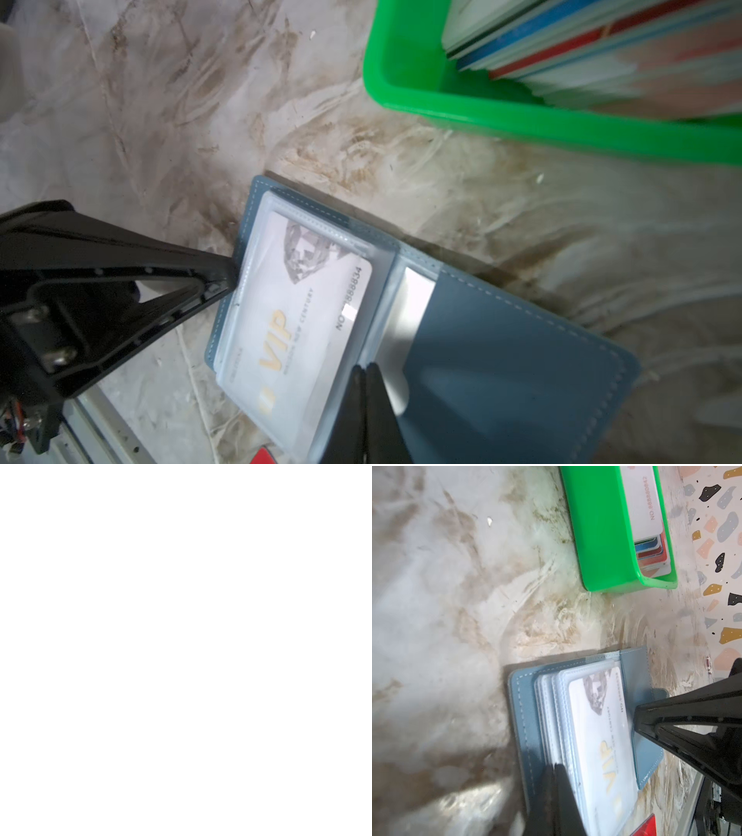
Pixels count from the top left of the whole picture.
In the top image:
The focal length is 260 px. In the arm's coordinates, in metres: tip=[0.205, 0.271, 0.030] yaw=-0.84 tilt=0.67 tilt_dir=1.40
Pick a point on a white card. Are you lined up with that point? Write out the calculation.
White card: pixel (305, 305)
Spot straight below the gripper: (384, 361)
Gap right in the picture ≈ -0.027 m
Gap up in the picture ≈ 0.023 m
Picture right, in the arm's axes = (cos(yaw), sin(yaw)) = (cos(-0.84), sin(-0.84)) = (0.667, -0.745)
Picture up, in the arm's axes = (-sin(yaw), cos(yaw)) = (0.745, 0.667)
Move = gap right × picture right + gap up × picture up = -0.027 × (0.667, -0.745) + 0.023 × (0.745, 0.667) = (-0.001, 0.035) m
New position = tip + move = (0.205, 0.271) + (-0.001, 0.035) = (0.204, 0.306) m
Distance to move = √((-0.001)² + 0.035²) = 0.035 m
Lined up (within 0.02 m)? 0.035 ≥ 0.02, so no
